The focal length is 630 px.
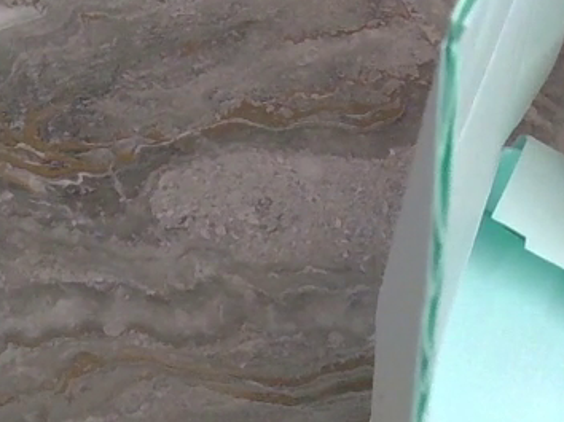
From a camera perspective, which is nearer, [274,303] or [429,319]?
[429,319]

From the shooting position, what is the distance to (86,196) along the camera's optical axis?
0.233 metres

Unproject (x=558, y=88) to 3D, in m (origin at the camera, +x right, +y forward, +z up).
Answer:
(0.147, 0.321, 0.066)

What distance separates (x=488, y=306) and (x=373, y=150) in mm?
84

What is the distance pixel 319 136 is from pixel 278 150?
2.1 centimetres

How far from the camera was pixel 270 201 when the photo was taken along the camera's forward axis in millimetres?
247

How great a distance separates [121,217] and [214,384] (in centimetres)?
6.8

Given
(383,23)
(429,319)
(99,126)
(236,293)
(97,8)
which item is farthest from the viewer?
(383,23)

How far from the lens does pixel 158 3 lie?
0.288 metres

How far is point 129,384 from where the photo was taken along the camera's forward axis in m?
0.202

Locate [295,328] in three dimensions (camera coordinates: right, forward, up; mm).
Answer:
(5, 222, -42)

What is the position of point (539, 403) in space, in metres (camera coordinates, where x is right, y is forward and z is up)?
(0.093, 0.214, -0.070)

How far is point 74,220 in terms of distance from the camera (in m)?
0.227

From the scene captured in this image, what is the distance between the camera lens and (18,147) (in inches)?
9.33

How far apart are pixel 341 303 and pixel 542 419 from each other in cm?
8.5

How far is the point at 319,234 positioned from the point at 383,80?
0.093 metres

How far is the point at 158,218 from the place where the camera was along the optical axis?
0.766ft

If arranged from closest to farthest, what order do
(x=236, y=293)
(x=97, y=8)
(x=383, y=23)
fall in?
(x=236, y=293) → (x=97, y=8) → (x=383, y=23)

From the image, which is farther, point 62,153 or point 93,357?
point 62,153

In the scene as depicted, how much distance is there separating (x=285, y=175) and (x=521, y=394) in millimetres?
124

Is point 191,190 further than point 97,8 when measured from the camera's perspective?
No

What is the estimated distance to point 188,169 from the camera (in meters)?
0.247

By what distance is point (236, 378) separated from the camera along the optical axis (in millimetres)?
209
